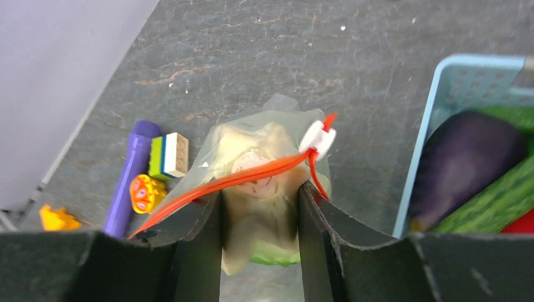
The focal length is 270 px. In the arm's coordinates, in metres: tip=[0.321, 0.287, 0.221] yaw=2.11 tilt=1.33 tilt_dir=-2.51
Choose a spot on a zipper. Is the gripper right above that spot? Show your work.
Zipper: at (240, 179)
Where the gripper would land: (262, 182)
Gap right in the image: about 0.000 m
Gap up in the image: about -0.007 m
Image right, in the arm's axes = (cos(yaw), sin(yaw)) = (cos(2.11), sin(2.11)) = (-0.513, 0.858)
Image up, in the arm's axes = (-sin(yaw), cos(yaw)) = (-0.858, -0.513)
Move = gap right * image right + gap up * image up = 0.000 * (-0.513, 0.858) + (-0.007) * (-0.858, -0.513) = (0.006, 0.004) m
Target = tip + move = (0.321, 0.287) + (0.006, 0.004) = (0.327, 0.291) m
Length of the move = sqrt(0.006^2 + 0.004^2) = 0.007 m
Lined up (within 0.02 m)? 0.007 < 0.02, so yes
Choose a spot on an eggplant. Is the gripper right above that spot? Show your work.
Eggplant: at (466, 163)
Where the gripper would land: (262, 182)
Gap right in the image: about 0.142 m
Gap up in the image: about 0.043 m
Image right, in the arm's axes = (cos(yaw), sin(yaw)) = (cos(2.11), sin(2.11)) = (-0.513, 0.858)
Image up, in the arm's axes = (-sin(yaw), cos(yaw)) = (-0.858, -0.513)
Move = gap right * image right + gap up * image up = 0.142 * (-0.513, 0.858) + 0.043 * (-0.858, -0.513) = (-0.110, 0.100) m
Target = tip + move = (0.321, 0.287) + (-0.110, 0.100) = (0.211, 0.387) m
Length of the move = sqrt((-0.110)^2 + 0.100^2) = 0.149 m
Lined up (within 0.02 m)? 0.149 >= 0.02, so no
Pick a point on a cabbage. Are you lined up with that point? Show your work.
Cabbage: at (261, 220)
Where the gripper would land: (262, 182)
Gap right in the image: about 0.004 m
Gap up in the image: about -0.022 m
Image right, in the arm's axes = (cos(yaw), sin(yaw)) = (cos(2.11), sin(2.11)) = (-0.513, 0.858)
Image up, in the arm's axes = (-sin(yaw), cos(yaw)) = (-0.858, -0.513)
Move = gap right * image right + gap up * image up = 0.004 * (-0.513, 0.858) + (-0.022) * (-0.858, -0.513) = (0.017, 0.015) m
Target = tip + move = (0.321, 0.287) + (0.017, 0.015) = (0.338, 0.302) m
Length of the move = sqrt(0.017^2 + 0.015^2) = 0.023 m
Lined up (within 0.02 m)? 0.023 >= 0.02, so no
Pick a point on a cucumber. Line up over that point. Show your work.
Cucumber: at (504, 202)
Where the gripper would land: (262, 182)
Gap right in the image: about 0.154 m
Gap up in the image: about 0.004 m
Image right, in the arm's axes = (cos(yaw), sin(yaw)) = (cos(2.11), sin(2.11)) = (-0.513, 0.858)
Image up, in the arm's axes = (-sin(yaw), cos(yaw)) = (-0.858, -0.513)
Move = gap right * image right + gap up * image up = 0.154 * (-0.513, 0.858) + 0.004 * (-0.858, -0.513) = (-0.082, 0.130) m
Target = tip + move = (0.321, 0.287) + (-0.082, 0.130) = (0.239, 0.417) m
Length of the move = sqrt((-0.082)^2 + 0.130^2) = 0.154 m
Already lined up (within 0.02 m)? 0.154 >= 0.02, so no
